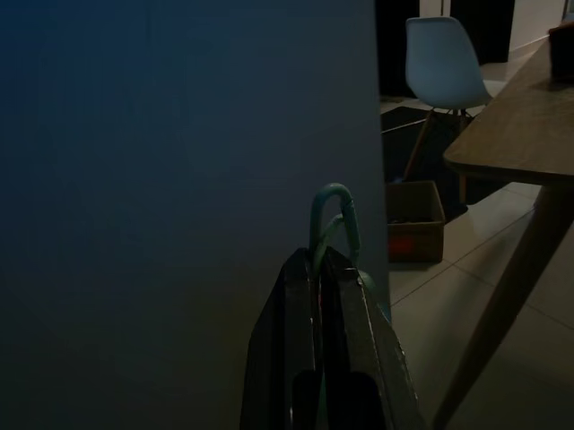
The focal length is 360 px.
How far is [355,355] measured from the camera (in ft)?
0.229

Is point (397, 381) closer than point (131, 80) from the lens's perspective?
Yes

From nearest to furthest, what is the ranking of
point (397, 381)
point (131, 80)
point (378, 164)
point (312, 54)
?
point (397, 381)
point (131, 80)
point (312, 54)
point (378, 164)

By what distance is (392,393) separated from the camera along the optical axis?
64mm

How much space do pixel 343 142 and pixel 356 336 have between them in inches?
15.26

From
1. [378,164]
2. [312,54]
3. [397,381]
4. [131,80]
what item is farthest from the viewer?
[378,164]

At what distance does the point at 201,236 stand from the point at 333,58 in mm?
241

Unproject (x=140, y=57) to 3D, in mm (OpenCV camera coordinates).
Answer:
(-124, -134, 298)

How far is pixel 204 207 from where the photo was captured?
0.379m

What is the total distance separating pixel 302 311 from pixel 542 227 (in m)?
0.574

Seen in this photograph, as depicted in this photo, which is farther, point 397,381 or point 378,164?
point 378,164

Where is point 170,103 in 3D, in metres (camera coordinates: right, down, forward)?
(-0.106, -0.103, 0.324)

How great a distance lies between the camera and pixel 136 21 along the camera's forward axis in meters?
0.287

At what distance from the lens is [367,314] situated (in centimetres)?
7.8

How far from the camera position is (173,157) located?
0.343 metres

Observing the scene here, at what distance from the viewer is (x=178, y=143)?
34.1 cm

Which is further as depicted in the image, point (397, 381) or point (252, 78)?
point (252, 78)

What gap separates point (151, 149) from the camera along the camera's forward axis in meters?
0.330

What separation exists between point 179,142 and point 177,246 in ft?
0.360

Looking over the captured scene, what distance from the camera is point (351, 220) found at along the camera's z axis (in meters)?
0.110

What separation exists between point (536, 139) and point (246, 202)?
1.194ft

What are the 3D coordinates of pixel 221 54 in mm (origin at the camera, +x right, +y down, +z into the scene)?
(-61, -151, 330)
